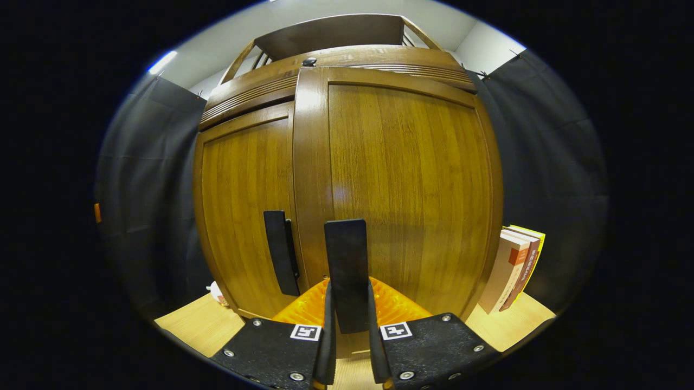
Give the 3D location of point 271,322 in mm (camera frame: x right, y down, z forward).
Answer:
(-44, 80, 69)

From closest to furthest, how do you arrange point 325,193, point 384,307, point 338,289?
point 384,307
point 338,289
point 325,193

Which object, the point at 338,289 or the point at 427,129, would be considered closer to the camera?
the point at 338,289

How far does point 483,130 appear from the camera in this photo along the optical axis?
18.2 centimetres

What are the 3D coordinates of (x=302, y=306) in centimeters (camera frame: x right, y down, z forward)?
(-3.4, 9.0, 10.4)

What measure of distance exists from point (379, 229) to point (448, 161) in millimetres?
131

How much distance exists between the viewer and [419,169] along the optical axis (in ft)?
0.61

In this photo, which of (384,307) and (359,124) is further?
(359,124)

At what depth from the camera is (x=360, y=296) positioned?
0.13 metres

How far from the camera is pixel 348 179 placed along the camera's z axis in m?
0.18

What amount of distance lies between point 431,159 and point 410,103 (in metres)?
0.09

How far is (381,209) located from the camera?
0.625 feet

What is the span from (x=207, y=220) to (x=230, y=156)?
0.14 metres

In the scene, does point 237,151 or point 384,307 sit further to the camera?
point 237,151

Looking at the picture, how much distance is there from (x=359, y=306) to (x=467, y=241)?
0.18 m

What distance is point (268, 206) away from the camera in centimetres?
22.3

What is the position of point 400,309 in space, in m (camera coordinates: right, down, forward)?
(0.036, 0.087, 0.094)

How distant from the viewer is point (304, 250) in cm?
17.1

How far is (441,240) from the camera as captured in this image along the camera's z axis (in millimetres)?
198

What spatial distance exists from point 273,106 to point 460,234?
1.096ft

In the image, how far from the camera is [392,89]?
0.579 feet

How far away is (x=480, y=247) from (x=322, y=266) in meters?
0.23

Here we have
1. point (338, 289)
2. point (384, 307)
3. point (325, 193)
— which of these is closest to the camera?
point (384, 307)
